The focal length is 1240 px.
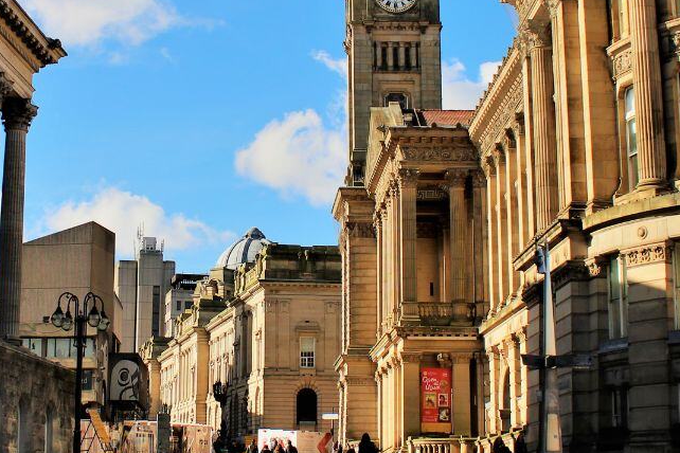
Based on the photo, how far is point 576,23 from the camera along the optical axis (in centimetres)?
4177

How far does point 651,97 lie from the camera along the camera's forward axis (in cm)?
3812

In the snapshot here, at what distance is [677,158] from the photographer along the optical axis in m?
38.0

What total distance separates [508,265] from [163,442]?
2930cm

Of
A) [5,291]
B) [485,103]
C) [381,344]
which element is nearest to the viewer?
[5,291]

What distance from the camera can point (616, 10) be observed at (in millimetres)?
40666

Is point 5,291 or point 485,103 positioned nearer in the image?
point 5,291

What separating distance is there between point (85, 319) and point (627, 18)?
19.8m

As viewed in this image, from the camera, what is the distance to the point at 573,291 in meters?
40.5

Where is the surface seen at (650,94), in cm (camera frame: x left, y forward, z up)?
(-930, 3815, 399)

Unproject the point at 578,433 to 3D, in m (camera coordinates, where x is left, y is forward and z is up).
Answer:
(-7.39, 39.78, -6.44)

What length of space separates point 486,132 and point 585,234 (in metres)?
26.9

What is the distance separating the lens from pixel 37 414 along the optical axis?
165 ft

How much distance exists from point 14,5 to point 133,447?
81.5 ft

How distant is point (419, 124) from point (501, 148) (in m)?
15.5

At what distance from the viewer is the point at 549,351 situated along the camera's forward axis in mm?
30920

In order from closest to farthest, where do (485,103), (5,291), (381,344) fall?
(5,291), (485,103), (381,344)

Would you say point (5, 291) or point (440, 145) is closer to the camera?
point (5, 291)

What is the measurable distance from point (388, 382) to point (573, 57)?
39859mm

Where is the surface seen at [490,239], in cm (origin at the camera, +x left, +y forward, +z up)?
(-775, 6528, -66)

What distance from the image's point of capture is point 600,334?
39439mm

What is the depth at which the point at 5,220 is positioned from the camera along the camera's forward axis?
51.9m
